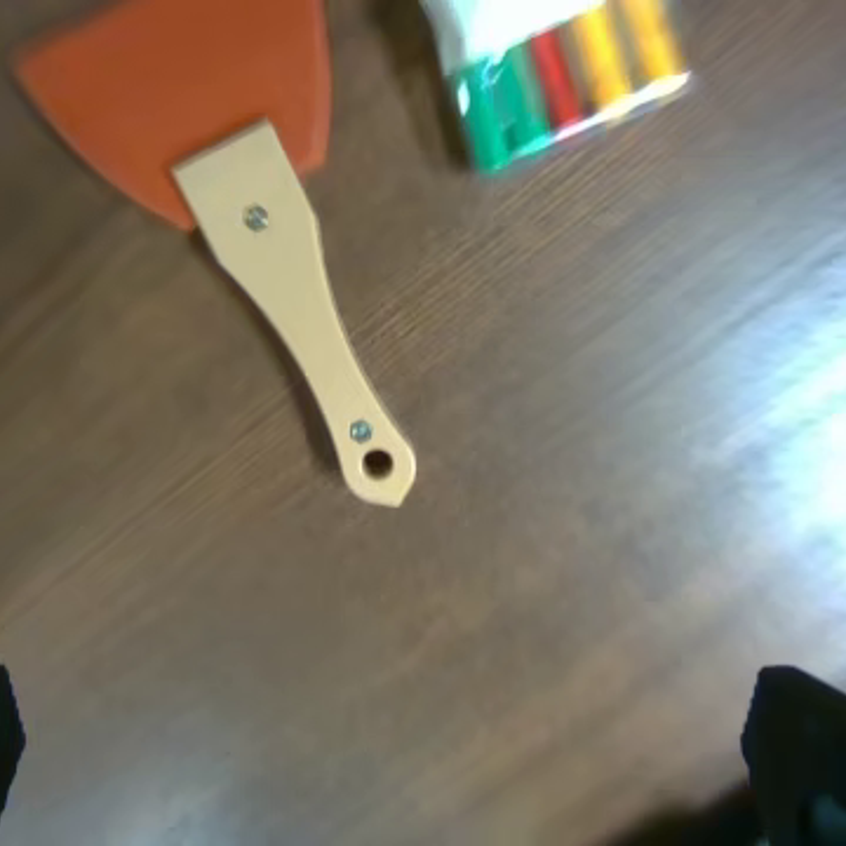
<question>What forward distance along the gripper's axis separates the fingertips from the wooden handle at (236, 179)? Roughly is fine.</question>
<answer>173 millimetres</answer>
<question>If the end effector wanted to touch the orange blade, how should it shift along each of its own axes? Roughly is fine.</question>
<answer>Left 68 millimetres, up 70 millimetres, forward 185 millimetres</answer>
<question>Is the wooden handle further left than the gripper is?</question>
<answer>Yep</answer>
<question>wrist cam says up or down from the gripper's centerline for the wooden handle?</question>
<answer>Up</answer>
